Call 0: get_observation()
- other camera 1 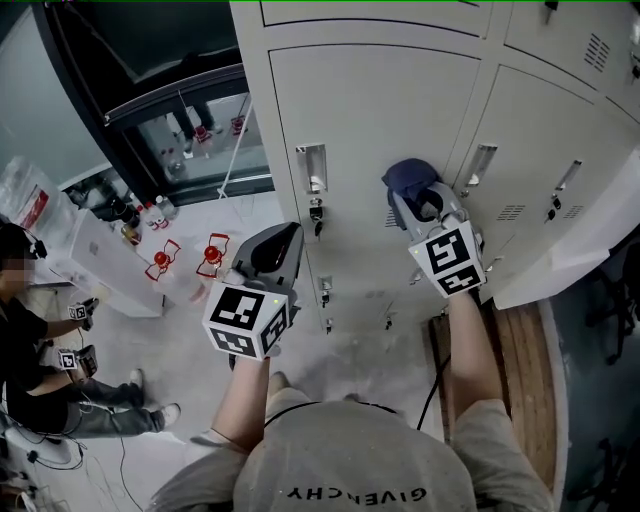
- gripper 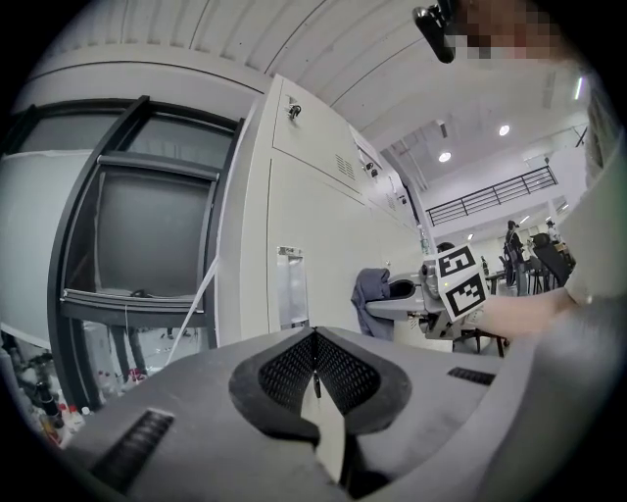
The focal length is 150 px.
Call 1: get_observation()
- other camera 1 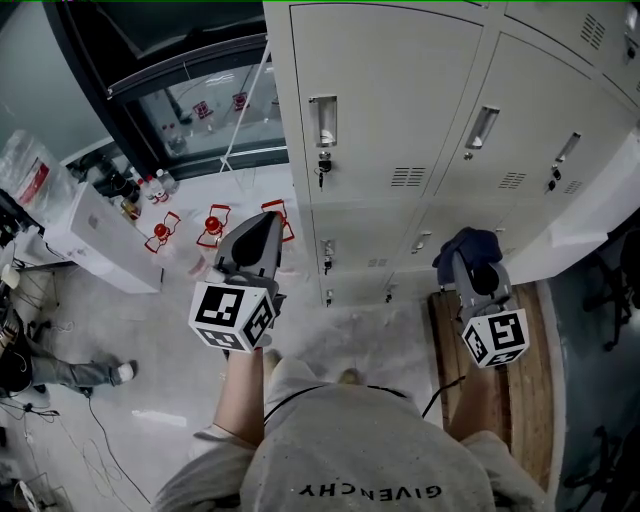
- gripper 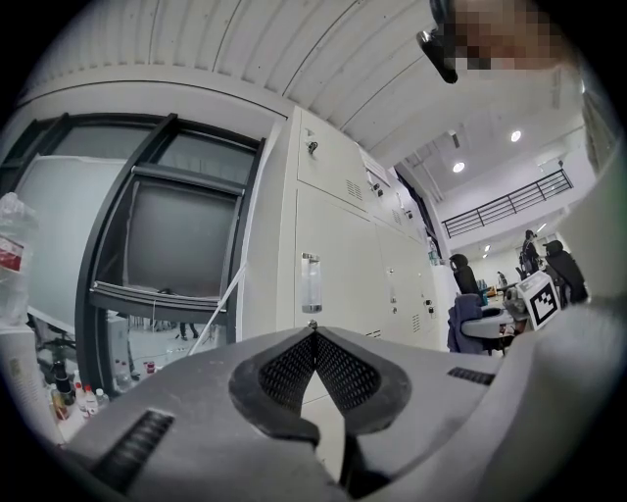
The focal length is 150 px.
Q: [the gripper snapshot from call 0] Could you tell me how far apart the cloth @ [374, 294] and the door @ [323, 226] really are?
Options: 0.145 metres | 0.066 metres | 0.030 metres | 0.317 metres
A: 0.145 metres
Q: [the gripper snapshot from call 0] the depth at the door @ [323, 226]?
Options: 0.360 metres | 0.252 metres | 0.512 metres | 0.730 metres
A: 0.252 metres
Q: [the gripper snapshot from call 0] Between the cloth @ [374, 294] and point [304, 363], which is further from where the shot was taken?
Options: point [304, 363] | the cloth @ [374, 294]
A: the cloth @ [374, 294]
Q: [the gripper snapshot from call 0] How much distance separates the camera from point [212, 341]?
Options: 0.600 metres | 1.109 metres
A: 0.600 metres
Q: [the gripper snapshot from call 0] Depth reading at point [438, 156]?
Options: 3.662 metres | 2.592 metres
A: 3.662 metres
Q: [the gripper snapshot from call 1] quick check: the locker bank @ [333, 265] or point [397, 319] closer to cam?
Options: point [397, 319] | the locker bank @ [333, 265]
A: the locker bank @ [333, 265]
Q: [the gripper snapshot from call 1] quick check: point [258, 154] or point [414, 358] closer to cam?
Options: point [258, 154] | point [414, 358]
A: point [414, 358]
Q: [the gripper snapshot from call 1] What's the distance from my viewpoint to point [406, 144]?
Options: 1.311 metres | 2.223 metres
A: 1.311 metres
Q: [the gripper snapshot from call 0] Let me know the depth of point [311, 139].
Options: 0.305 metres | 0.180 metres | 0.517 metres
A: 0.305 metres
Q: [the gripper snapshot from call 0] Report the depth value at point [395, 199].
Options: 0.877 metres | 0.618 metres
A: 0.618 metres
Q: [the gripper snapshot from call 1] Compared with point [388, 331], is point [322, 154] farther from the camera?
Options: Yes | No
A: Yes
